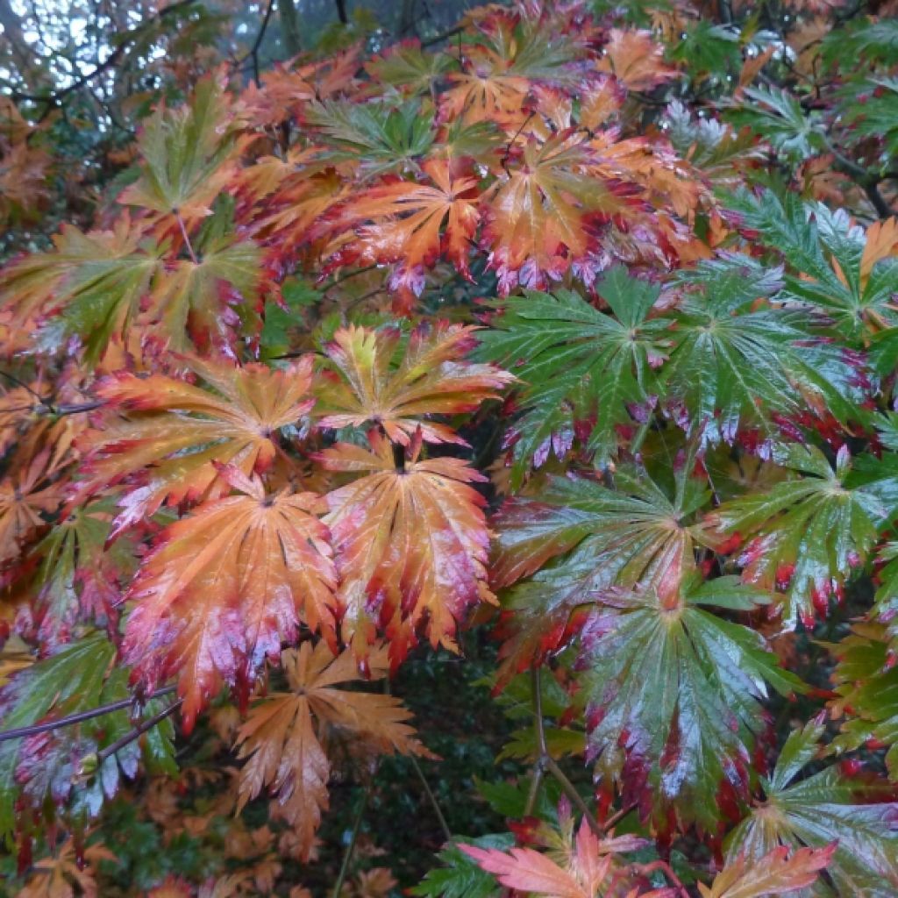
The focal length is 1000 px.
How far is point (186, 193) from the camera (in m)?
0.55
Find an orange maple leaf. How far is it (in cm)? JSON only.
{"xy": [231, 591], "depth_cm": 37.8}
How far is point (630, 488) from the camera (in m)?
0.46
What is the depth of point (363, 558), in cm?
38.6
